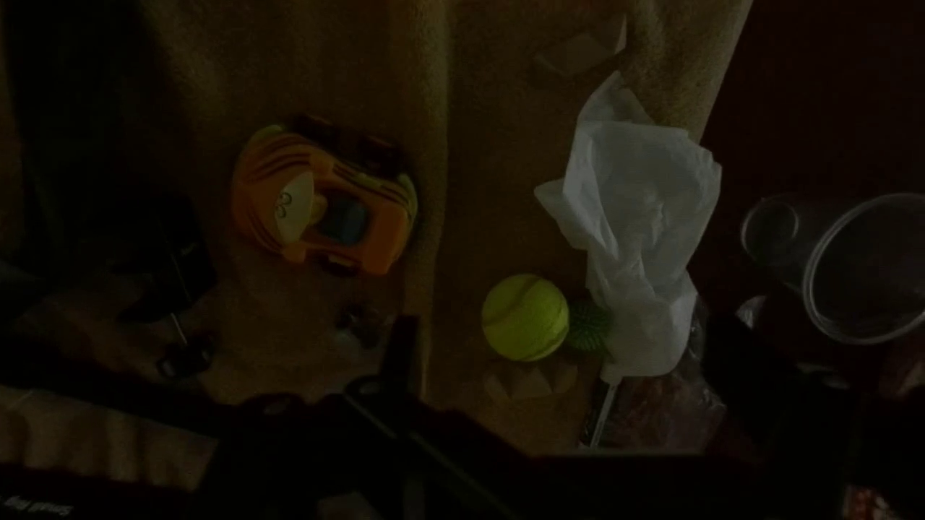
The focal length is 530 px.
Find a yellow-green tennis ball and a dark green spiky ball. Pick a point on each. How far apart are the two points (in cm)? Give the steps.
Yellow-green tennis ball: at (525, 318), depth ≈ 35.6 cm
Dark green spiky ball: at (588, 326), depth ≈ 39.0 cm
Gap across the image ≈ 5.2 cm
Depth gap = 39.0 - 35.6 = 3.4 cm
Straight-line distance = √(gap across the image² + depth gap²) = √(5.2² + 3.4²) = 6.2 cm
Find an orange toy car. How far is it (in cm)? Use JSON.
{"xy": [326, 201], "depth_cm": 33.1}
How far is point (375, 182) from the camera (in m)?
0.331
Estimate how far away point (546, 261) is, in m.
0.398
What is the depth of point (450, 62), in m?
0.348
